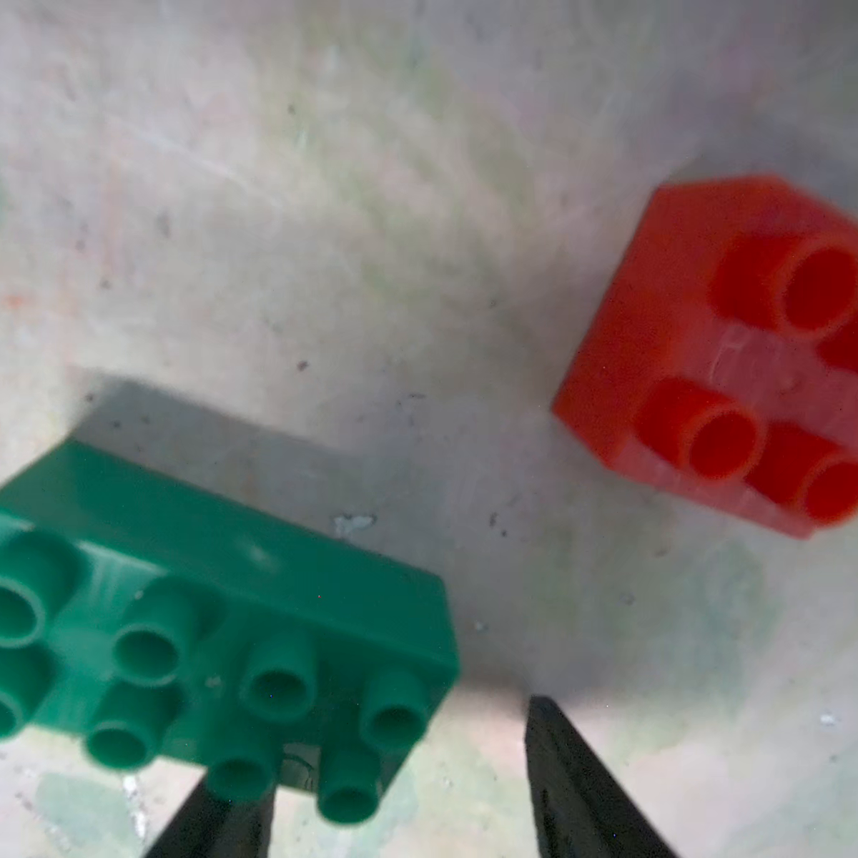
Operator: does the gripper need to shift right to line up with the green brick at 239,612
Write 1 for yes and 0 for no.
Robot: 0
